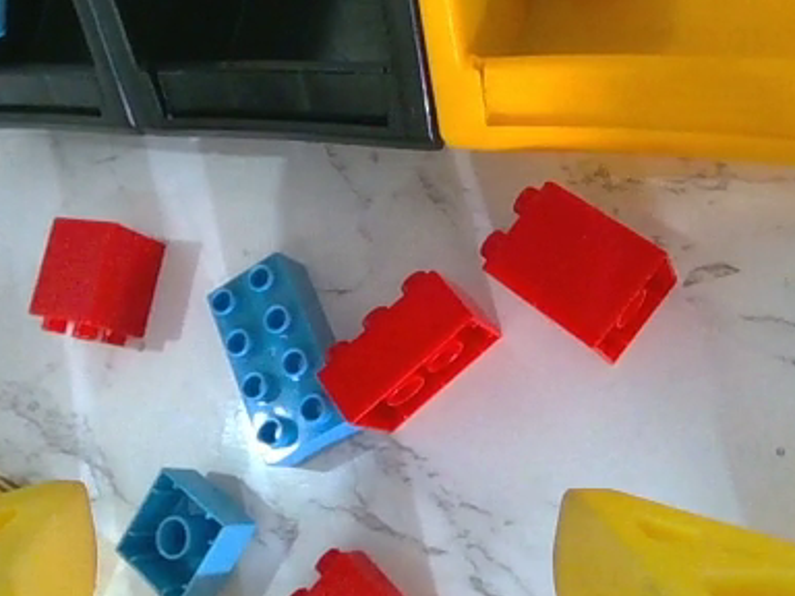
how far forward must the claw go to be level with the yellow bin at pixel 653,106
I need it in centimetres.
14.1 cm in the pointing direction.

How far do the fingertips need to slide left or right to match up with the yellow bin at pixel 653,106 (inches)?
3.4 in right to line up with the yellow bin at pixel 653,106.

